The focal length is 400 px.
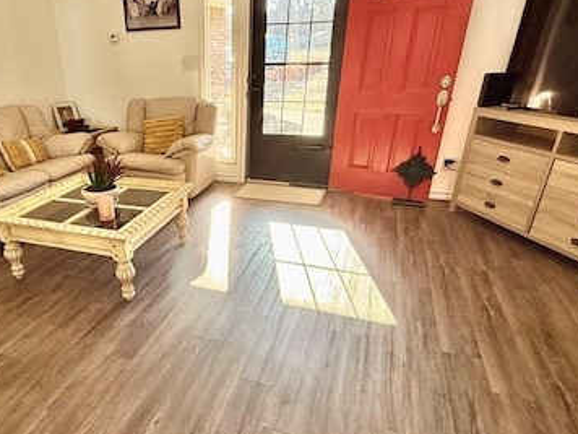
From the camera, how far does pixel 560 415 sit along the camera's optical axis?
1.78m

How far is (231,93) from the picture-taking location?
167 inches

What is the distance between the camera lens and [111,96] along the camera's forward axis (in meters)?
4.35

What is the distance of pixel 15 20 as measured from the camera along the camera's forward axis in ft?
11.9

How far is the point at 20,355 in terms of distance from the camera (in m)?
1.65

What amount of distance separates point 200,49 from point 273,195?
64.1 inches

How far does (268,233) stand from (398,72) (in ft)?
5.85

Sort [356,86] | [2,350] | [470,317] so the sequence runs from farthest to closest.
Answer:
1. [356,86]
2. [470,317]
3. [2,350]

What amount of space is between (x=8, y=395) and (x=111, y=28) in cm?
394

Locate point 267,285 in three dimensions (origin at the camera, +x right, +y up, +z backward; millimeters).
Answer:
(-164, -427, -2467)

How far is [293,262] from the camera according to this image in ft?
9.10

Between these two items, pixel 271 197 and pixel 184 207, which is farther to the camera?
pixel 271 197

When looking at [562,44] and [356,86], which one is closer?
[562,44]

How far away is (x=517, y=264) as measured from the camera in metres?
3.04

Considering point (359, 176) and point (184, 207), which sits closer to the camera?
point (184, 207)

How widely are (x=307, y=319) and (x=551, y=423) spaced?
1017 mm

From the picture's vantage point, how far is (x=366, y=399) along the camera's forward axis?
5.61 feet

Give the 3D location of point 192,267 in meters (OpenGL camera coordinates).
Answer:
(-0.66, -0.34, -2.59)

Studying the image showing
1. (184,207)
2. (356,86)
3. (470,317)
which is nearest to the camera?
(470,317)

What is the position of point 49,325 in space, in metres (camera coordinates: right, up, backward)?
(-1.27, -0.58, -1.88)

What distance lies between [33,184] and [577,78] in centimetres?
378

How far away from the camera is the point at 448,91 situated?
147 inches

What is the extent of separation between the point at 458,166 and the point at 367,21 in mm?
1432
